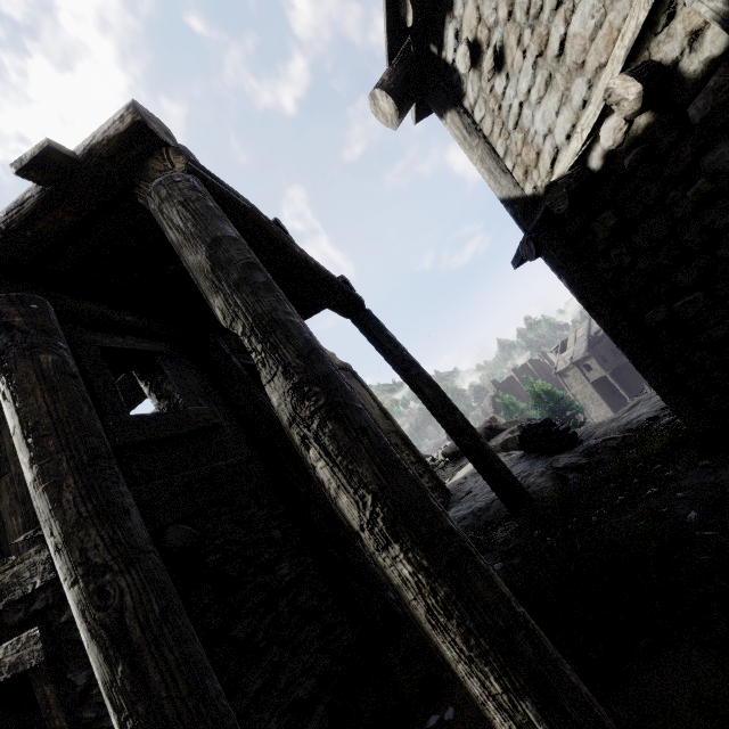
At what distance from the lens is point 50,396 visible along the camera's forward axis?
287cm

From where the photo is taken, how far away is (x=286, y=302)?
7.50 feet

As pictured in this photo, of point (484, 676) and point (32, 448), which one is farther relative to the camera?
point (32, 448)

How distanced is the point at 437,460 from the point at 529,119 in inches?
787

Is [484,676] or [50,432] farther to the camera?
[50,432]

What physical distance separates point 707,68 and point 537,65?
5.19 feet

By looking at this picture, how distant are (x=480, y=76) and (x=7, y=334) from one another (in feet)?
17.8

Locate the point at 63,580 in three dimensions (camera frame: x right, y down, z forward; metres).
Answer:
(-1.99, 1.43, 2.41)

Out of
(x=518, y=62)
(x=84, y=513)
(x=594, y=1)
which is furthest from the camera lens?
(x=518, y=62)

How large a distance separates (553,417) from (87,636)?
33071mm

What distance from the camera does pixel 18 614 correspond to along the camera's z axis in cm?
267

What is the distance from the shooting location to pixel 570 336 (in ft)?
151

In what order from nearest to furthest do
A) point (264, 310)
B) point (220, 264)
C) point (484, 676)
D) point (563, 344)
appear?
1. point (484, 676)
2. point (264, 310)
3. point (220, 264)
4. point (563, 344)

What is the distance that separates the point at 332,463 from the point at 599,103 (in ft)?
11.6

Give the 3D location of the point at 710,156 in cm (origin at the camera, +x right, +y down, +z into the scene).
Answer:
(241, -145, 254)

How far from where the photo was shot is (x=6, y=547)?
279 centimetres

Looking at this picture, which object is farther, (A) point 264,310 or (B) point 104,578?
(B) point 104,578

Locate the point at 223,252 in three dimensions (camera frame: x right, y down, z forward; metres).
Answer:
(-0.91, -0.73, 2.36)

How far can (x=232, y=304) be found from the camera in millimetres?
2219

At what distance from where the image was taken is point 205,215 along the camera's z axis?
251 centimetres

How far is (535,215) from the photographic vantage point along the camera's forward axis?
4.33m

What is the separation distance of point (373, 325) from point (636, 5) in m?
4.97

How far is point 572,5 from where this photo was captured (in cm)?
288
